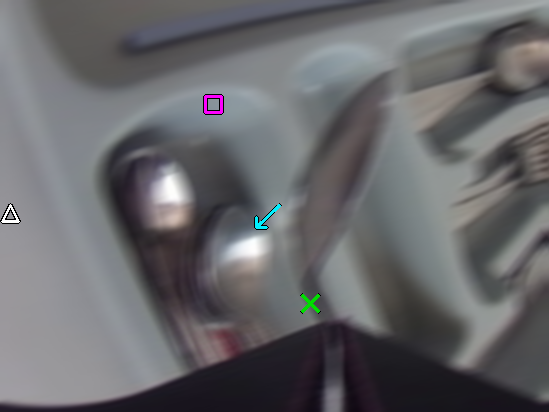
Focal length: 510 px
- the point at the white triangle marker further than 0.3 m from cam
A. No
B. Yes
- A.
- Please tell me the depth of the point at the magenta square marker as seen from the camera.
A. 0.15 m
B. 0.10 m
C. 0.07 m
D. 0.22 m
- A.
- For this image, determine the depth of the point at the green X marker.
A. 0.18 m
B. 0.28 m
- A.
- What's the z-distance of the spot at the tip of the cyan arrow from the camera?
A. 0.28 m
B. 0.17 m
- B.
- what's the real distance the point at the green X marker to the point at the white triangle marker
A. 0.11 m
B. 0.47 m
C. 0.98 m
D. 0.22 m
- A.
